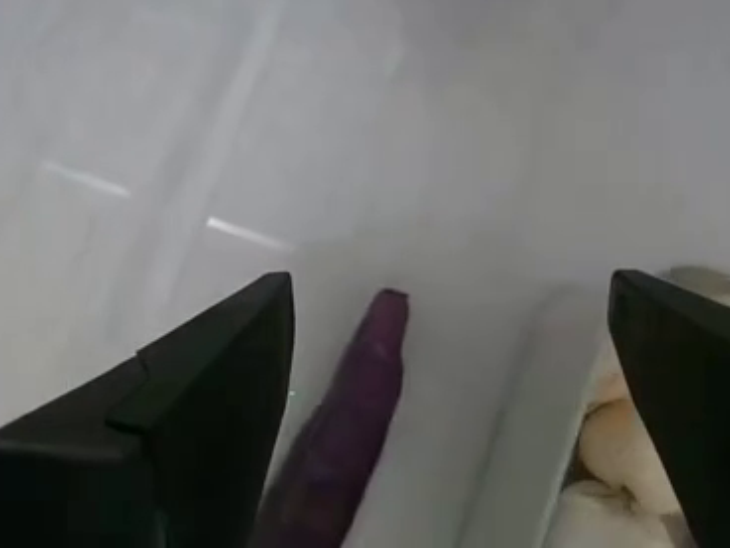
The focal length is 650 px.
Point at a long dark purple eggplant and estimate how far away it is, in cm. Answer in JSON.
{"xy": [312, 501], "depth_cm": 20.7}
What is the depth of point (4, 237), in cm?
23.5
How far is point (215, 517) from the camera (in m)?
0.073
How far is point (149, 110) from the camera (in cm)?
24.5
